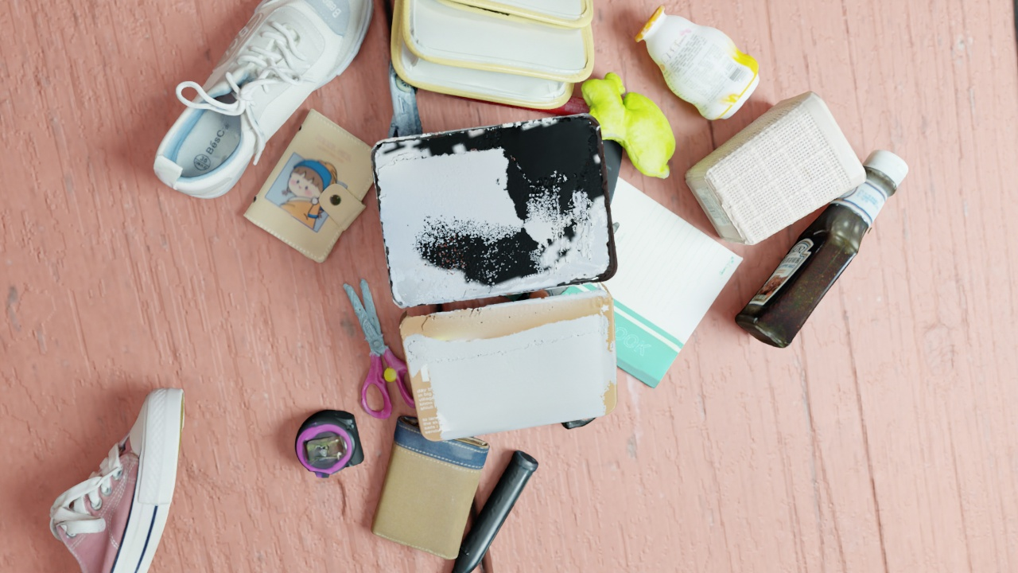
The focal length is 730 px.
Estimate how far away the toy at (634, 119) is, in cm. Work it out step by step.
Edges: (584, 81), (670, 159)
Physical size ≈ 10.1 cm
Size in the image = sqrt((670 - 584)^2 + (159 - 81)^2) = 116 px
Distance = focal length * physical size / size in the image = 730 * 10.1 / 116 = 63.6 cm
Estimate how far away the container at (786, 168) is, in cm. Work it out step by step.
Edges: (705, 213), (841, 130)
Physical size ≈ 13.9 cm
Size in the image = sqrt((841 - 705)^2 + (213 - 130)^2) = 159 px
Distance = focal length * physical size / size in the image = 730 * 13.9 / 159 = 63.8 cm
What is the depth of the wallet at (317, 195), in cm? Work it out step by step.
Edges: (352, 134), (283, 242)
Physical size ≈ 11.4 cm
Size in the image = sqrt((352 - 283)^2 + (242 - 134)^2) = 128 px
Distance = focal length * physical size / size in the image = 730 * 11.4 / 128 = 65.0 cm
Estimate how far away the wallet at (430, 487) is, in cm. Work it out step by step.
Edges: (415, 417), (379, 537)
Physical size ≈ 11.6 cm
Size in the image = sqrt((415 - 379)^2 + (537 - 417)^2) = 125 px
Distance = focal length * physical size / size in the image = 730 * 11.6 / 125 = 67.7 cm
